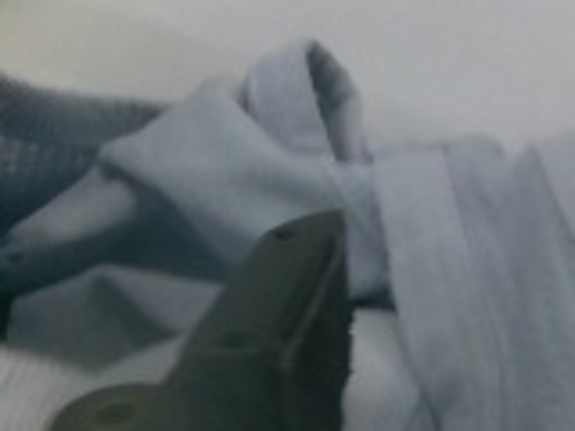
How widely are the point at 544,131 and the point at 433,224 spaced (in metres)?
0.109

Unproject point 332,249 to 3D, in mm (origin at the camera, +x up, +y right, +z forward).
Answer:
(-4, 6, 94)

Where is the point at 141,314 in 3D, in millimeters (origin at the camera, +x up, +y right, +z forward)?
(-25, -35, 210)

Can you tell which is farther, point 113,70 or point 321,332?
point 113,70

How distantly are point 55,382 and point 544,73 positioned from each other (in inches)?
7.77

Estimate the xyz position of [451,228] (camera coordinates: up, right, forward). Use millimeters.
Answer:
(-2, 31, 144)

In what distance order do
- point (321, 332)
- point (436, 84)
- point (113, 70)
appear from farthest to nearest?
1. point (113, 70)
2. point (436, 84)
3. point (321, 332)

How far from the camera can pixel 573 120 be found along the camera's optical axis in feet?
0.770

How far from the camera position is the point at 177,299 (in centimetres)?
20.7

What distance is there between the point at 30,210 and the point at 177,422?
0.513ft

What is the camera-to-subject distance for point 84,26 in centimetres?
35.0

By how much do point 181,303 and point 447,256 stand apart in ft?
0.289

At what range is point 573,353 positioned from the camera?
100mm

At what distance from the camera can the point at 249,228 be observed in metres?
0.171

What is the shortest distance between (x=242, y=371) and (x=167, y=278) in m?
0.140

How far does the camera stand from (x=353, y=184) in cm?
16.0

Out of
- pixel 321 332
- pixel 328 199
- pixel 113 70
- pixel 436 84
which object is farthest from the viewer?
pixel 113 70

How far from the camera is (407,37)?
0.930 ft

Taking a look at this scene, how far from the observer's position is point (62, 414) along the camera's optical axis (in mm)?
71

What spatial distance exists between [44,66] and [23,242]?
0.476ft

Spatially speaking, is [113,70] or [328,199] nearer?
[328,199]

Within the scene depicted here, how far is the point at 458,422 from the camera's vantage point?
0.374ft

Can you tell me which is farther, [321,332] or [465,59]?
[465,59]
